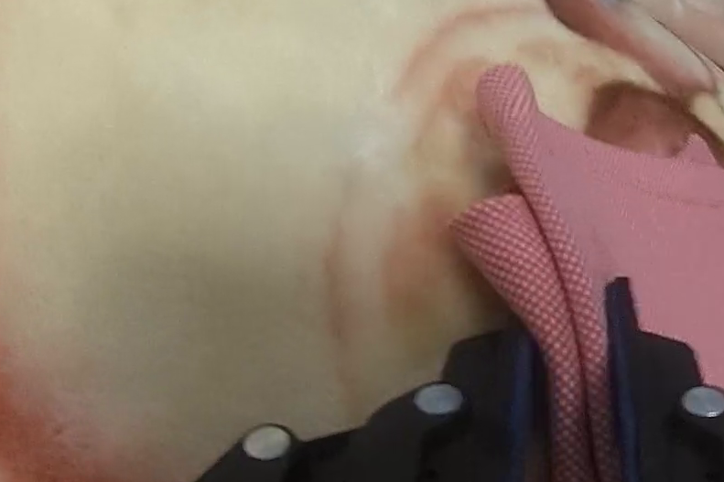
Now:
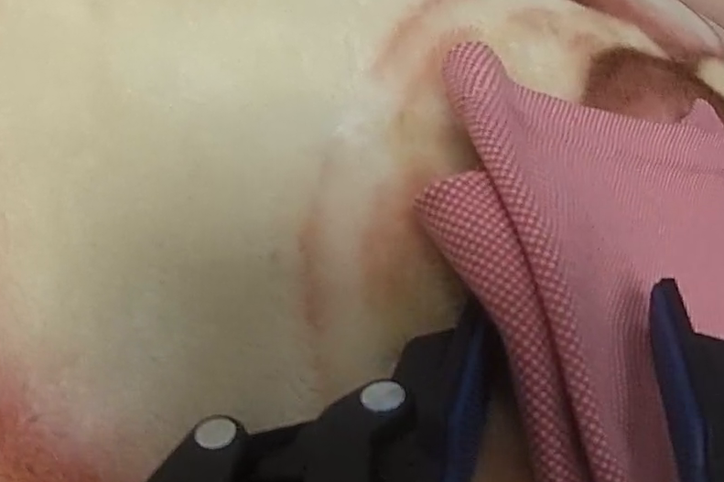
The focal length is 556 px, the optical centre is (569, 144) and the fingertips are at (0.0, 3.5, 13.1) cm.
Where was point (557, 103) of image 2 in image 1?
[571, 133]
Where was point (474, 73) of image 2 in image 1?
[513, 97]
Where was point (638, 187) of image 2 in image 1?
[643, 218]
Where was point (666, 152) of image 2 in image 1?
[665, 184]
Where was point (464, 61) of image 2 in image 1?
[502, 85]
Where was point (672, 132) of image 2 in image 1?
[669, 165]
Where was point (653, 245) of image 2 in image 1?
[650, 274]
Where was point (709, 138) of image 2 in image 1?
[703, 172]
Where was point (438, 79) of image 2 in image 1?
[458, 104]
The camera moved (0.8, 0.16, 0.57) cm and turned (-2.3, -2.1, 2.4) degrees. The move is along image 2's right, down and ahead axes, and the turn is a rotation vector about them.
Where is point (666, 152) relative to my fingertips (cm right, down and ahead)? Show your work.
Same point in image 1: (665, 184)
Lens distortion: small
Without the rotation = (665, 184) rotated by (2.3, 2.1, -2.4) degrees = (687, 157)
Disparity in x = 687 - 666 = 21 px
Pixels from centre = 687 - 569 = 118 px
Depth = (focal length * move right - pixels from centre * move ahead) / disparity = (556 * 0.8 - 118 * 0.57) / 21 = (444.8 - 67.26) / 21 = 377.54 / 21 = 18.0 cm
Right of the camera = (x - centre x) * depth / focal length = (666 - 569) * 18.0 / 556 = 3.1 cm
Down from the camera = (y - centre y) * depth / focal length = (152 - 144) * 18.0 / 556 = 0.3 cm
From the fingertips = (right, down, depth) - fingertips = (3.1, 0.3, 18.0) - (0.0, 3.5, 13.1) = (3.1, -3.2, 4.9) cm
Is that point where the fingertips would close? no
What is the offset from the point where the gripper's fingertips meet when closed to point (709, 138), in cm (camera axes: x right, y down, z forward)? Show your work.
Same point in image 1: (703, 172)
Lens distortion: small
Without the rotation = (703, 172) rotated by (2.3, 2.1, -2.4) degrees = (725, 144)
Disparity in x = 725 - 709 = 16 px
Pixels from centre = 725 - 569 = 156 px
Depth = (focal length * move right - pixels from centre * move ahead) / disparity = (556 * 0.8 - 156 * 0.57) / 16 = (444.8 - 88.92) / 16 = 355.88 / 16 = 22.2 cm
Right of the camera = (x - centre x) * depth / focal length = (709 - 569) * 22.2 / 556 = 5.6 cm
Down from the camera = (y - centre y) * depth / focal length = (138 - 144) * 22.2 / 556 = -0.2 cm
From the fingertips = (right, down, depth) - fingertips = (5.6, -0.2, 22.2) - (0.0, 3.5, 13.1) = (5.6, -3.7, 9.1) cm
Is that point where the fingertips would close? no
